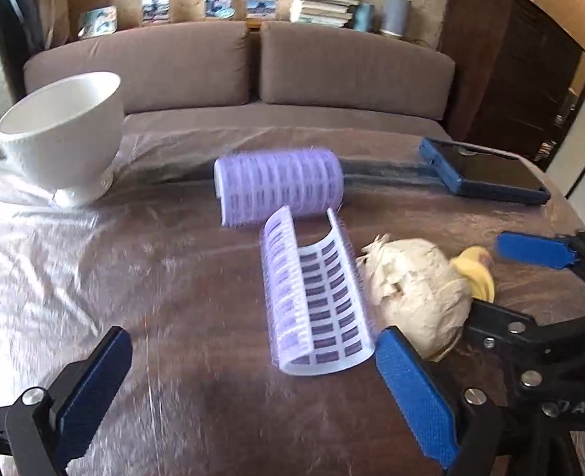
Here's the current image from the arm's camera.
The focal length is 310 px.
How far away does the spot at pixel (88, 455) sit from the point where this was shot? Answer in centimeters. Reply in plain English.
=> The spot at pixel (88, 455) sits 9 centimeters from the camera.
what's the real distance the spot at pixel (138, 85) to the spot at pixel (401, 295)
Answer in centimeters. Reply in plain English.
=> Between the spot at pixel (138, 85) and the spot at pixel (401, 295), the distance is 126 centimeters.
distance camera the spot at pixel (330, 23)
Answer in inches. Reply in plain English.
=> The spot at pixel (330, 23) has a depth from the camera of 46 inches.
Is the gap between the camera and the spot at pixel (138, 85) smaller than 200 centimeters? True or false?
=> true
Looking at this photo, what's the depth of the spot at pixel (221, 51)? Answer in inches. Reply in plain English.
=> Along the camera's viewing axis, the spot at pixel (221, 51) is 40 inches out.
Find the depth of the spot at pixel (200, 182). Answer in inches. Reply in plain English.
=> The camera is separated from the spot at pixel (200, 182) by 8 inches.
